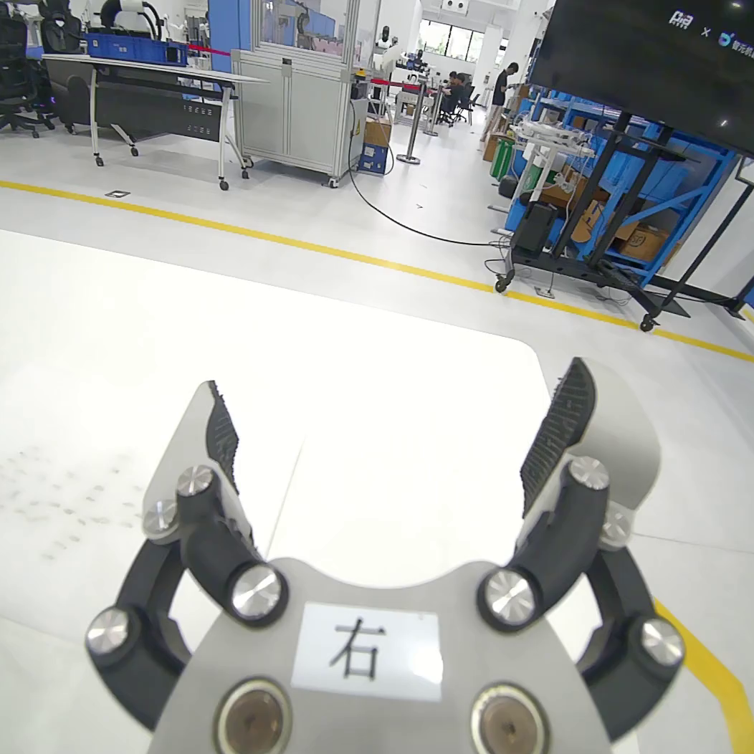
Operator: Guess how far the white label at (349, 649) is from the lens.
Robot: Estimated at 0.048 metres.
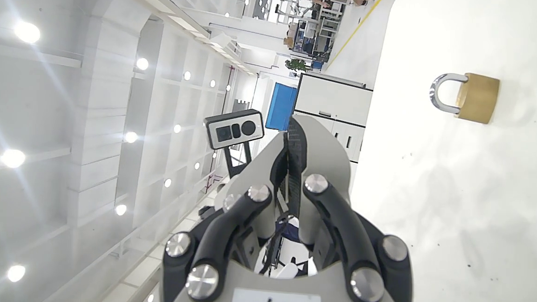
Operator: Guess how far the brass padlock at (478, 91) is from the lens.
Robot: Estimated at 0.198 metres.
